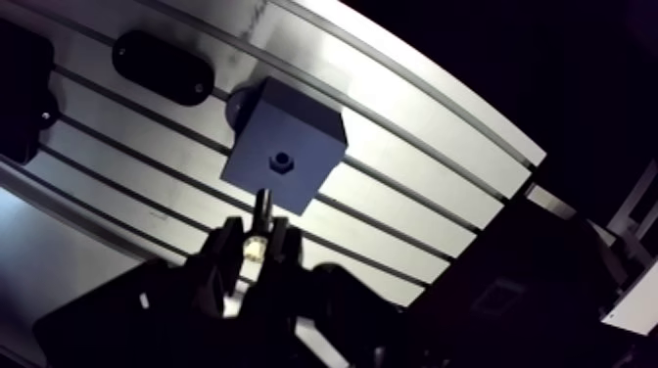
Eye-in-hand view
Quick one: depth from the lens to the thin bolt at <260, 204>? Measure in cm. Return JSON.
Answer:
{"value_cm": 19.0}
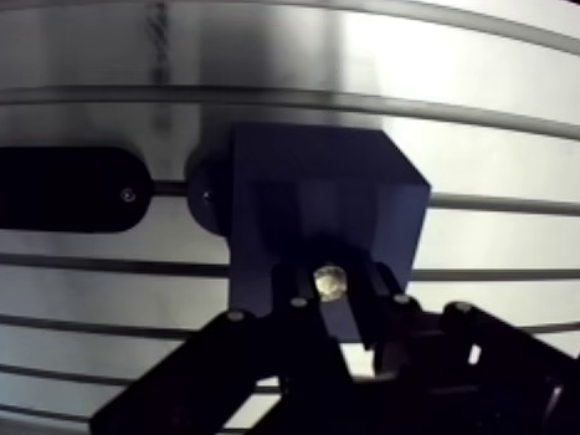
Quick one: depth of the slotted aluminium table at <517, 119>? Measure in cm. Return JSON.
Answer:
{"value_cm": 24.6}
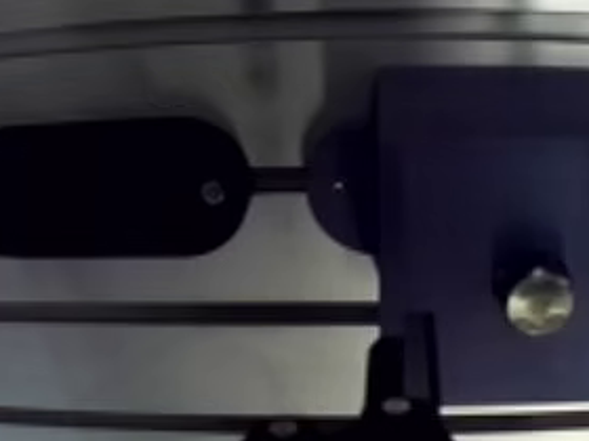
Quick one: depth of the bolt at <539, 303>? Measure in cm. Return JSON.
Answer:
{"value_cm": 18.1}
